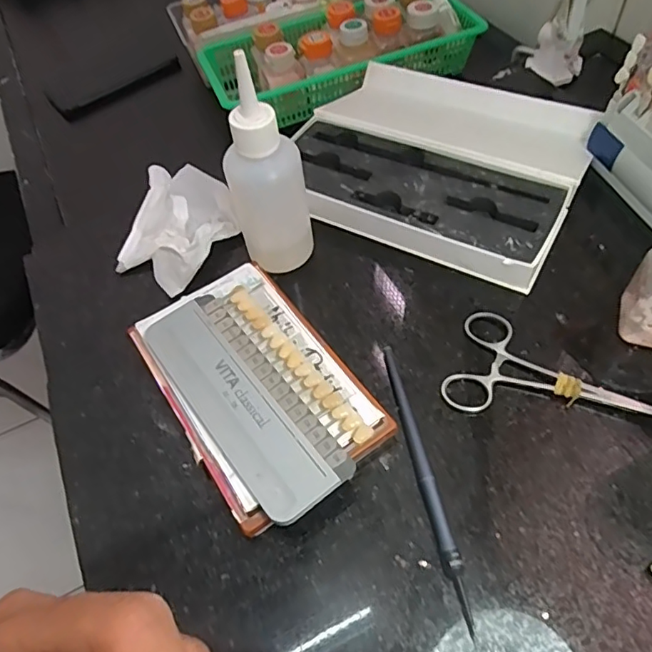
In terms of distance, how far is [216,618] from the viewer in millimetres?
254

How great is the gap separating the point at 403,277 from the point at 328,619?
0.21 meters

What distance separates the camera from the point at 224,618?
254 millimetres

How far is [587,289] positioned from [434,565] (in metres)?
0.20

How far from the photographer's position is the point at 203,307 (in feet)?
1.09

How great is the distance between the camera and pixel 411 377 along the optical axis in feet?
1.05

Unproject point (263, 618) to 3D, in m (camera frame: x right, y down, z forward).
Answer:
(-0.030, 0.140, 0.253)

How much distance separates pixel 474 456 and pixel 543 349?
85mm

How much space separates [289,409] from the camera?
0.944 feet

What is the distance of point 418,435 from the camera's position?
294 mm

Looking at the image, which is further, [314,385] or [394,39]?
[394,39]

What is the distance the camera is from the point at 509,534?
0.869 ft

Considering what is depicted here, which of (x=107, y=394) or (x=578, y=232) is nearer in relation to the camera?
(x=107, y=394)

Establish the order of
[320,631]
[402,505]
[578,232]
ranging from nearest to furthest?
[320,631] → [402,505] → [578,232]

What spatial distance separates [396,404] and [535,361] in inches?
3.51

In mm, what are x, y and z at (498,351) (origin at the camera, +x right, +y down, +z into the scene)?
(104, 15, 322)

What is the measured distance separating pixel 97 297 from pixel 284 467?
0.20m

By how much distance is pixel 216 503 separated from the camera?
0.944ft

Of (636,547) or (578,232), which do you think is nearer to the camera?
(636,547)

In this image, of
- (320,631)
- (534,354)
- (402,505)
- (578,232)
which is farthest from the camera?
(578,232)

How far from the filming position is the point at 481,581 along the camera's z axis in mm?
255

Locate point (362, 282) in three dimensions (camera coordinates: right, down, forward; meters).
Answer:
(0.025, -0.030, 0.365)

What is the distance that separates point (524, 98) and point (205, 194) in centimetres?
27.2
